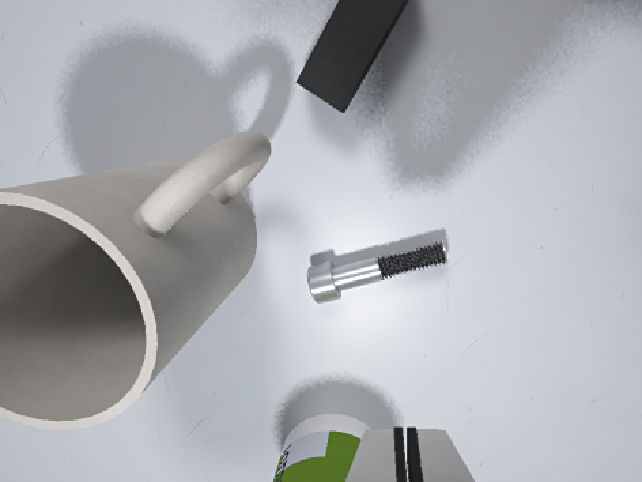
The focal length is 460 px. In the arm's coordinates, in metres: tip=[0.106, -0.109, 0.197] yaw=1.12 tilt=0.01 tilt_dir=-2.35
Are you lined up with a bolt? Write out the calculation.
Bolt: at (369, 271)
Spot straight below the gripper: (392, 279)
Offset right in the image ≈ -0.011 m
Offset up in the image ≈ 0.008 m
Image right, in the arm's axes = (cos(yaw), sin(yaw)) = (cos(1.12), sin(1.12)) = (0.436, 0.900)
Image up, in the arm's axes = (-sin(yaw), cos(yaw)) = (-0.900, 0.436)
Move = offset right × image right + offset up × image up = -0.011 × (0.436, 0.900) + 0.008 × (-0.900, 0.436) = (-0.012, -0.006) m
New position = tip + move = (0.106, -0.109) + (-0.012, -0.006) = (0.094, -0.115) m
Length of the move = √((-0.012)² + (-0.006)²) = 0.013 m
Lined up (within 0.02 m)? 0.013 < 0.02, so yes
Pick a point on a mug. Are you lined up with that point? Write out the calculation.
Mug: at (65, 300)
Spot straight below the gripper: (392, 279)
Offset right in the image ≈ -0.128 m
Offset up in the image ≈ 0.011 m, after correcting for the viewing angle (in raw pixels, the point is below the landing spot)
Image right, in the arm's axes = (cos(yaw), sin(yaw)) = (cos(1.12), sin(1.12)) = (0.436, 0.900)
Image up, in the arm's axes = (-sin(yaw), cos(yaw)) = (-0.900, 0.436)
Move = offset right × image right + offset up × image up = -0.128 × (0.436, 0.900) + 0.011 × (-0.900, 0.436) = (-0.066, -0.110) m
New position = tip + move = (0.106, -0.109) + (-0.066, -0.110) = (0.040, -0.219) m
Length of the move = √((-0.066)² + (-0.110)²) = 0.128 m
Lined up (within 0.02 m)? 0.128 ≥ 0.02, so no
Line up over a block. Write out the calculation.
Block: at (358, 30)
Spot straight below the gripper: (392, 279)
Offset right in the image ≈ -0.012 m
Offset up in the image ≈ 0.105 m
Image right, in the arm's axes = (cos(yaw), sin(yaw)) = (cos(1.12), sin(1.12)) = (0.436, 0.900)
Image up, in the arm's axes = (-sin(yaw), cos(yaw)) = (-0.900, 0.436)
Move = offset right × image right + offset up × image up = -0.012 × (0.436, 0.900) + 0.105 × (-0.900, 0.436) = (-0.100, 0.035) m
New position = tip + move = (0.106, -0.109) + (-0.100, 0.035) = (0.006, -0.074) m
Length of the move = √((-0.100)² + 0.035²) = 0.106 m
Already lined up (within 0.02 m)? 0.106 ≥ 0.02, so no
